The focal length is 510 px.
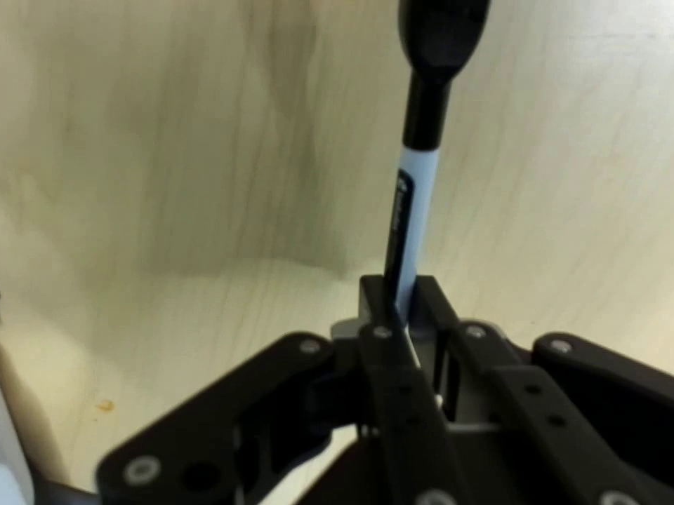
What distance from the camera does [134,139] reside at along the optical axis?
0.605 ft

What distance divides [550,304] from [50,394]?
0.230 meters

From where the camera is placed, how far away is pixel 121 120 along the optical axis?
0.181 meters

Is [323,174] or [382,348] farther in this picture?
[323,174]

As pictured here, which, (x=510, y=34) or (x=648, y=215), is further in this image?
(x=648, y=215)

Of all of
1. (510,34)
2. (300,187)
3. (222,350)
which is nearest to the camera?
(510,34)

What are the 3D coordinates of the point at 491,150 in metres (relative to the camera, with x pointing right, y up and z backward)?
(0.055, 0.037, -0.190)

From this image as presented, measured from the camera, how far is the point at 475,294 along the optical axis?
0.712ft

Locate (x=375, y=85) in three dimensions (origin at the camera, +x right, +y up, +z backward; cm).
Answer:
(1.3, 5.7, -17.9)

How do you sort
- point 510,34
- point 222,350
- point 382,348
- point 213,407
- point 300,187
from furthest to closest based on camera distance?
1. point 222,350
2. point 300,187
3. point 510,34
4. point 382,348
5. point 213,407

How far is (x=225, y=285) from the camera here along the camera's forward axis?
0.213 meters

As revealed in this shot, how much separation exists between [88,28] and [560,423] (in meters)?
0.177

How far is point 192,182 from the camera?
0.192m

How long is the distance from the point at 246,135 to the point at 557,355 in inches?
4.88

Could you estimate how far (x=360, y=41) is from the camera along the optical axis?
17.2 centimetres

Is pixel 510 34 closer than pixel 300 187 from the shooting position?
Yes

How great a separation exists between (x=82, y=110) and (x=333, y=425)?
140 mm

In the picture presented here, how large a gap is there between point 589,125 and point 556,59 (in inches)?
1.05

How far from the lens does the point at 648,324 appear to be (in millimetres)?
226

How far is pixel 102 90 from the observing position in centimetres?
17.6

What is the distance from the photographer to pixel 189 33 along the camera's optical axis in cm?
16.9

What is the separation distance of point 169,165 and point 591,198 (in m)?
0.158

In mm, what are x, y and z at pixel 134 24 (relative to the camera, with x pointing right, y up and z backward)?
(-67, 76, -168)
